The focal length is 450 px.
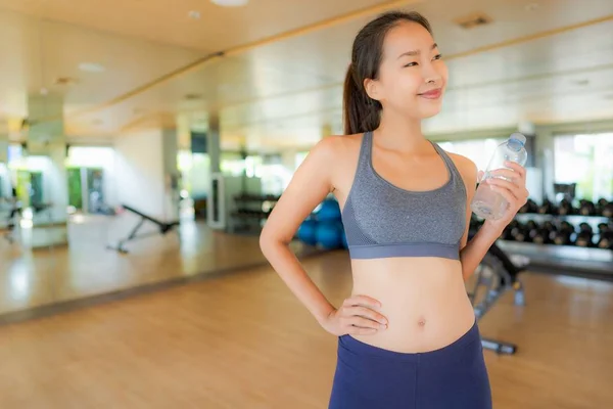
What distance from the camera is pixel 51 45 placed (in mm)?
4172

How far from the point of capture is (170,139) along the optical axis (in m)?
7.21

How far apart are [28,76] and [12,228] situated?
77.0 inches

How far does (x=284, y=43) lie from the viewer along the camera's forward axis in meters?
4.48

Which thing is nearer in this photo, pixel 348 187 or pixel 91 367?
pixel 348 187

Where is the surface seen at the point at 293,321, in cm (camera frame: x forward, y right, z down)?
(361, -10, 94)

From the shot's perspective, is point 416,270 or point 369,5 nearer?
point 416,270

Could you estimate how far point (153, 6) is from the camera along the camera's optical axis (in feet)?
11.7

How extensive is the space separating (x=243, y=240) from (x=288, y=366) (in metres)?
4.78

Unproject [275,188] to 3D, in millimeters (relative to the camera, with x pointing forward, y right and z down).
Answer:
(7914, -549, -279)

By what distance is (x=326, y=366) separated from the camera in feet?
9.00

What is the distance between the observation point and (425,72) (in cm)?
84

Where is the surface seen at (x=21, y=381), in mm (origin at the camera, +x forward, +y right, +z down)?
(2617, -1658, 1033)

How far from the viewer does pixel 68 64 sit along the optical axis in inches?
189

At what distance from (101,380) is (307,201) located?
2.32 metres

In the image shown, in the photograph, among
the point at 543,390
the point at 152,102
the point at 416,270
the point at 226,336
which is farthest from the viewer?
the point at 152,102

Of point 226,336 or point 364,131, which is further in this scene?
point 226,336

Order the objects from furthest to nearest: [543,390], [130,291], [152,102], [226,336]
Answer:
[152,102]
[130,291]
[226,336]
[543,390]

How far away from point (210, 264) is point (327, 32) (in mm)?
3061

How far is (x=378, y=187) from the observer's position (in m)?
0.84

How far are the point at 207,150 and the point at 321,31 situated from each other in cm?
325

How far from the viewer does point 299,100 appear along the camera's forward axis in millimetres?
7016

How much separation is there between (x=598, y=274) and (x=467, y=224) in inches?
199
